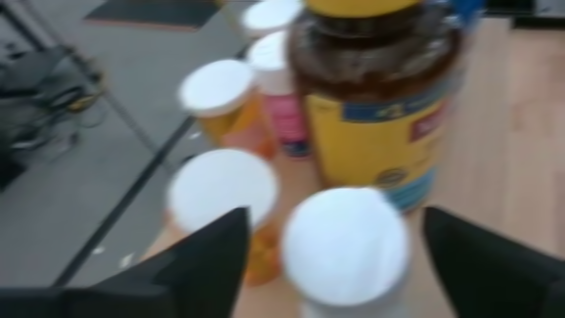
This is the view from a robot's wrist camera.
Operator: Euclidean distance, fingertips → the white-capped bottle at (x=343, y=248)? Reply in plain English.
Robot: Estimated at 1.6 cm.
